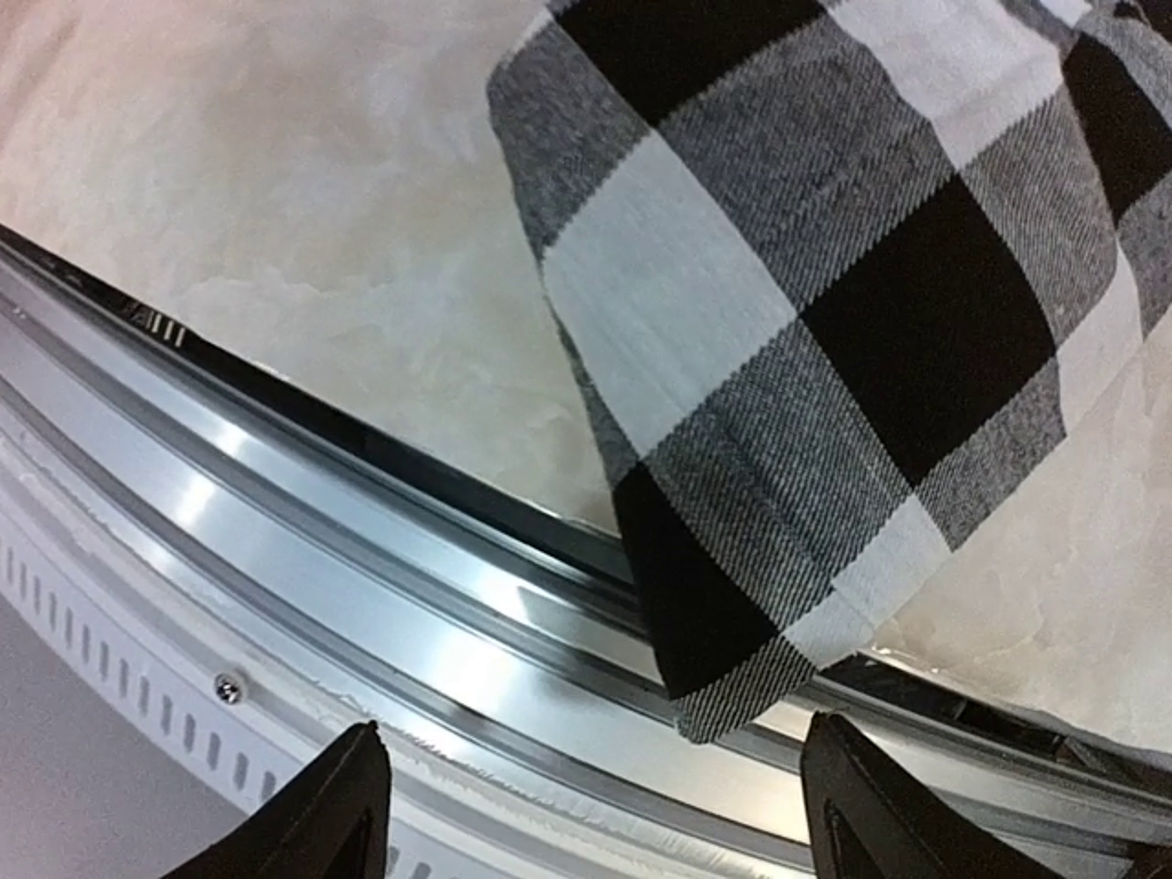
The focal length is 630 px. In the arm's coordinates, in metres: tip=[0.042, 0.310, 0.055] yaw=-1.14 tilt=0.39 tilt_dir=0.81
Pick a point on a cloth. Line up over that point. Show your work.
Cloth: at (852, 242)
Where the gripper would land: (625, 653)
Error right in the image: about 0.042 m
Error up in the image: about 0.083 m
Image right, in the arm's axes = (cos(yaw), sin(yaw)) = (cos(-1.14), sin(-1.14)) = (0.418, -0.909)
Image up, in the arm's axes = (-sin(yaw), cos(yaw)) = (0.909, 0.418)
Move = error right * image right + error up * image up = 0.042 * (0.418, -0.909) + 0.083 * (0.909, 0.418) = (0.093, -0.003) m
New position = tip + move = (0.042, 0.310) + (0.093, -0.003) = (0.135, 0.307) m
Length of the move = sqrt(0.093^2 + (-0.003)^2) = 0.093 m
Lined up before the move (within 0.02 m)? 0.093 >= 0.02, so no
